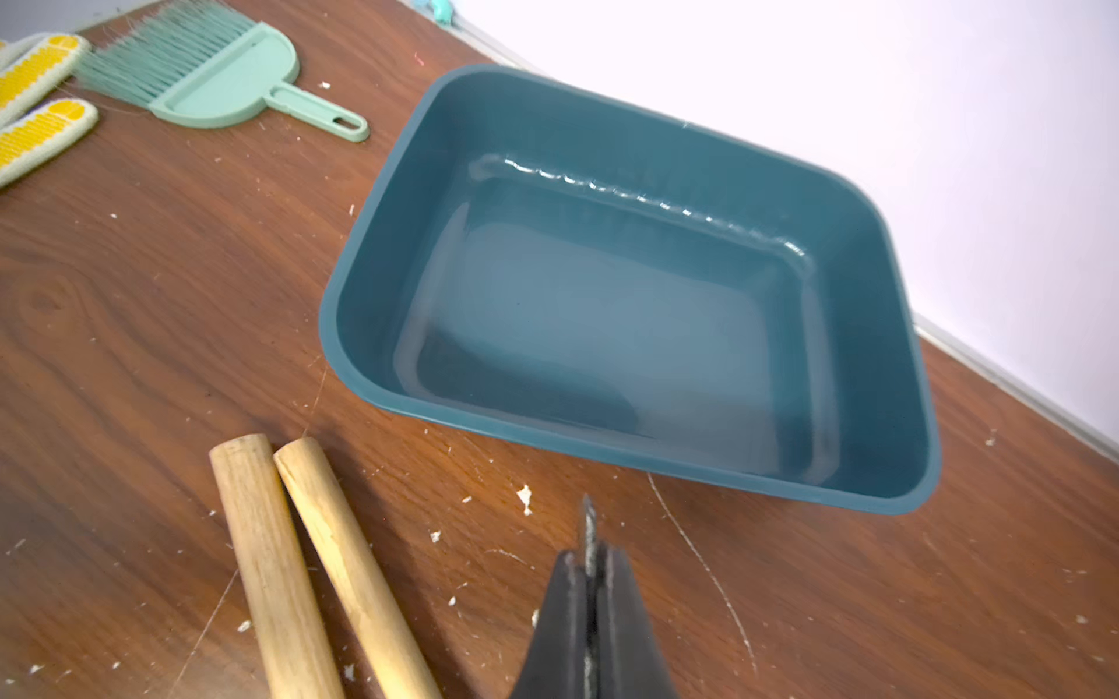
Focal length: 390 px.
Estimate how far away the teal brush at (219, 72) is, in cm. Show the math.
True size ~ 20.6 cm
Edges: (129, 35), (368, 133)
Size in pixels = sqrt((368 - 129)**2 + (133 - 35)**2) = 258 px
Depth = focal length * true size / size in pixels = 390 * 20.6 / 258 = 31.1 cm
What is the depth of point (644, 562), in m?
0.241
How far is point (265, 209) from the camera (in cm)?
30.1
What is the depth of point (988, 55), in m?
0.247
